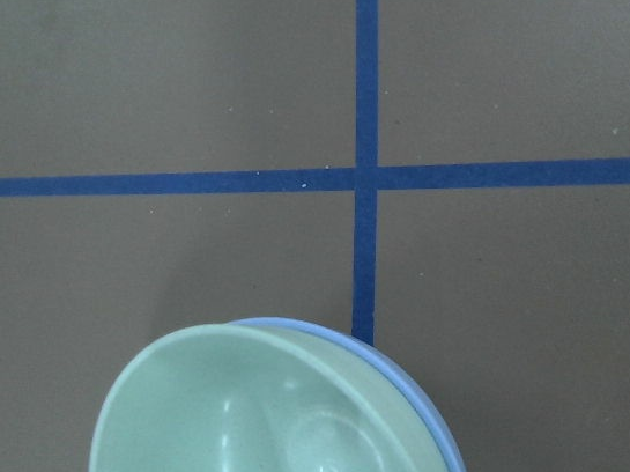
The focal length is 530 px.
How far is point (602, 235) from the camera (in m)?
0.205
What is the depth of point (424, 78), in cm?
22.6
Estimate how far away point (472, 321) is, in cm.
21.7
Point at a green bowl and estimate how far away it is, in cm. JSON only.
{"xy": [232, 426], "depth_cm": 20.3}
